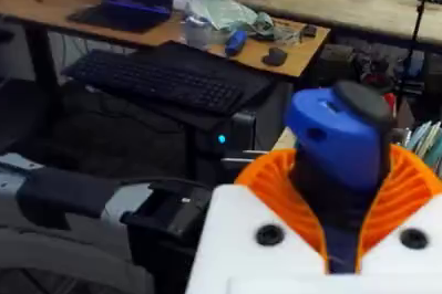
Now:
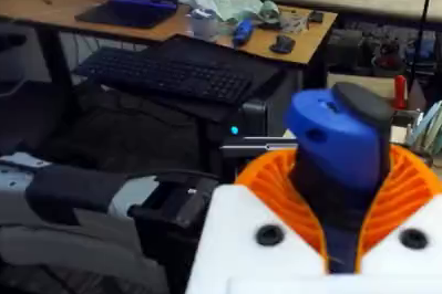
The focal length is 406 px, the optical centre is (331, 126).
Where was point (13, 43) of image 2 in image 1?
[0, 40]
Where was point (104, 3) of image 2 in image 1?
[97, 5]
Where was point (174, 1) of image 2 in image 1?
[168, 7]
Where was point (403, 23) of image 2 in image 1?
[394, 42]
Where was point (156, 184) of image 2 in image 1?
[150, 191]
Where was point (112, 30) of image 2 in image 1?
[104, 32]
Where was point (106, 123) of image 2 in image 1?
[90, 125]
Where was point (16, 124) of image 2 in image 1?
out of view
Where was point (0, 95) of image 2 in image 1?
out of view
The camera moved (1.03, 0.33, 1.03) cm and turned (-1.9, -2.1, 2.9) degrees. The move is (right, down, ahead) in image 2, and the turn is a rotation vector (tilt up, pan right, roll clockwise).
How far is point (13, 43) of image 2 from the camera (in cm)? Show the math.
In image 1: (0, 40)
Lens distortion: small
Corrected for the turn = (0, 40) rotated by (1.9, 2.1, -2.9) degrees = (18, 45)
Disparity in x = 18 - 13 = 5 px, too small to triangulate
Depth ~ 180.7 cm
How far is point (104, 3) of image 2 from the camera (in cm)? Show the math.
In image 1: (97, 5)
Lens distortion: small
Corrected for the turn = (97, 5) rotated by (1.9, 2.1, -2.9) degrees = (108, 4)
Disparity in x = 108 - 104 = 4 px, too small to triangulate
Depth ~ 181.5 cm
